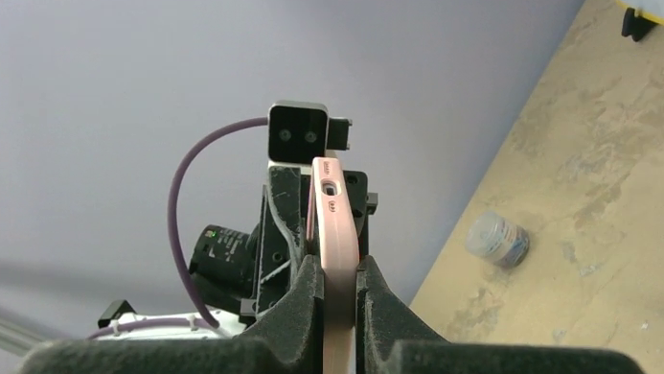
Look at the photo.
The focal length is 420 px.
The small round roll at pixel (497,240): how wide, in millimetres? Around 72 millimetres.
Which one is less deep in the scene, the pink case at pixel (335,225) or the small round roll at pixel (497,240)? The pink case.
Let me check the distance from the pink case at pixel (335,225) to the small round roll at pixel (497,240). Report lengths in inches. Around 16.1 inches.
